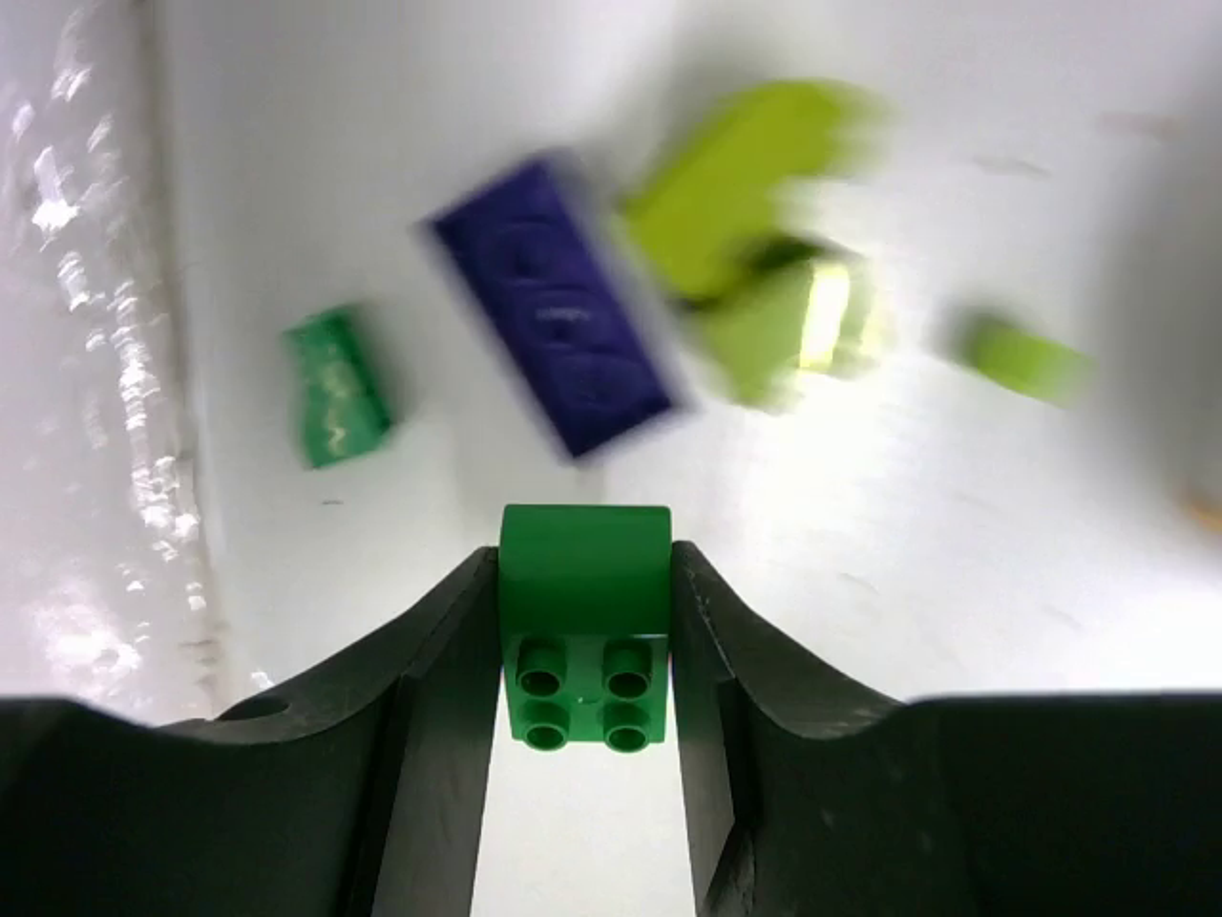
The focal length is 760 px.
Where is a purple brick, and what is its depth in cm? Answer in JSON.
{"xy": [516, 243], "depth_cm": 16.2}
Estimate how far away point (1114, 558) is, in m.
0.210
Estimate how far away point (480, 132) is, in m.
0.162
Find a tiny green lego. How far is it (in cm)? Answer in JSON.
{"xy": [583, 591], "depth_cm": 13.3}
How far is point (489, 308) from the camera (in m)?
0.168
